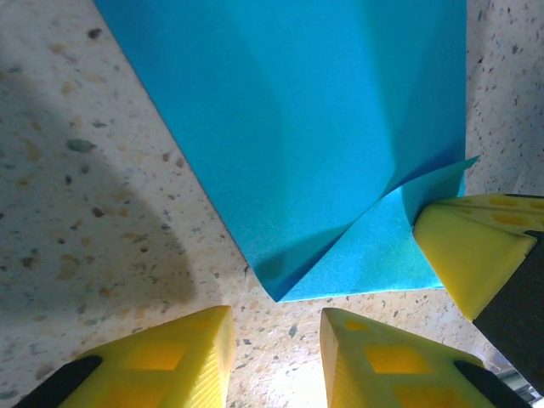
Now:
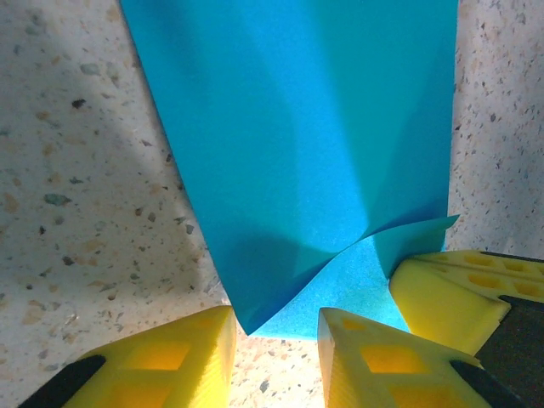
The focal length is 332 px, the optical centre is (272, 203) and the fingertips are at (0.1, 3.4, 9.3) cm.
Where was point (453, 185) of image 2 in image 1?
[472, 123]
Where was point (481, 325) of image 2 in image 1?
[506, 261]
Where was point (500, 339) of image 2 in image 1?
[526, 272]
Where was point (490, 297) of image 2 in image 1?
[516, 233]
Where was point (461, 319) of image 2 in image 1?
[487, 253]
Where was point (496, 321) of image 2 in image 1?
[522, 256]
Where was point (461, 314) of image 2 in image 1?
[487, 249]
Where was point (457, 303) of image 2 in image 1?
[483, 239]
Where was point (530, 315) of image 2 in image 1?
out of view
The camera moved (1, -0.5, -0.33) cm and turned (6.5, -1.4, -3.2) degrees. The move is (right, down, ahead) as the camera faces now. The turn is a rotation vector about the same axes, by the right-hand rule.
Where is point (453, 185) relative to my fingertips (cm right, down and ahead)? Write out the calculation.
In image 1: (472, 123)
Lens distortion: small
With the camera's turn undone = (472, 123) rotated by (-6.5, 1.4, 3.2) degrees = (482, 172)
Disparity in x = 482 - 453 = 29 px
Pixels from centre = 482 - 272 = 210 px
Depth = (focal length * move right - pixels from centre * move ahead) / disparity = (332 * 1 - 210 * (-0.33)) / 29 = (332 - (-69.3)) / 29 = 401.3 / 29 = 13.8 cm
Right of the camera = (x - centre x) * depth / focal length = (453 - 272) * 13.8 / 332 = 7.5 cm
Down from the camera = (y - centre y) * depth / focal length = (185 - 203) * 13.8 / 332 = -0.7 cm
From the fingertips = (right, down, depth) - fingertips = (7.5, -0.7, 13.8) - (0.1, 3.4, 9.3) = (7.4, -4.1, 4.5) cm
Between the fingers? no
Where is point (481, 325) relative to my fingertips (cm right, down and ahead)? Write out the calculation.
In image 1: (506, 261)
Lens distortion: small
With the camera's turn undone = (506, 261) rotated by (-6.5, 1.4, 3.2) degrees = (521, 316)
Disparity in x = 521 - 481 = 40 px
Pixels from centre = 521 - 272 = 249 px
Depth = (focal length * move right - pixels from centre * move ahead) / disparity = (332 * 1 - 249 * (-0.33)) / 40 = (332 - (-82.17)) / 40 = 414.17 / 40 = 10.4 cm
Right of the camera ~ 6.7 cm
Down from the camera ~ 3.9 cm
From the fingertips = (right, down, depth) - fingertips = (6.7, 3.9, 10.4) - (0.1, 3.4, 9.3) = (6.6, 0.5, 1.1) cm
Between the fingers? no
